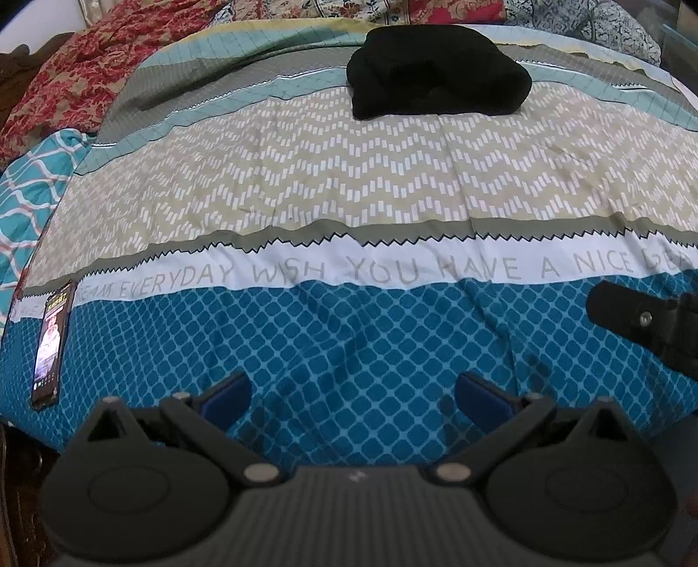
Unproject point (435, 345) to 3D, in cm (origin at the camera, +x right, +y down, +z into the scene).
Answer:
(4.8, 2.7, 19.3)

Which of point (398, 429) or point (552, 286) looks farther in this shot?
point (552, 286)

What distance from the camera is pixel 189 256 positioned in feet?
0.833

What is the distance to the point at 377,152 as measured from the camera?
0.299 m

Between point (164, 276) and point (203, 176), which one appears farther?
point (203, 176)

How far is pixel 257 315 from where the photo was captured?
8.62 inches

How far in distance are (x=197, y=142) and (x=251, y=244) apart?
24.7cm

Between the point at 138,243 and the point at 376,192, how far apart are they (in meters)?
0.251

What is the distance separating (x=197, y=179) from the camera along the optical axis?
1.021 feet

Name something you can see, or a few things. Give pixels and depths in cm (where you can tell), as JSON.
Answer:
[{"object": "phone", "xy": [51, 345]}, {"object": "patterned bedspread", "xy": [349, 183], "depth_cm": 28.1}]

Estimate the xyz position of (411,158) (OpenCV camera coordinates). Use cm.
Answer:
(5.2, -13.5, 28.7)

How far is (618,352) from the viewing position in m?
0.162

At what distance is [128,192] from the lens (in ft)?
1.152

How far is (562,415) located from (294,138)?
35.4 centimetres

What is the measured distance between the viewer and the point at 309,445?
0.557 ft

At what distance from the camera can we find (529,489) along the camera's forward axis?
4.9cm

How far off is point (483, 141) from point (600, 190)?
12.9 cm
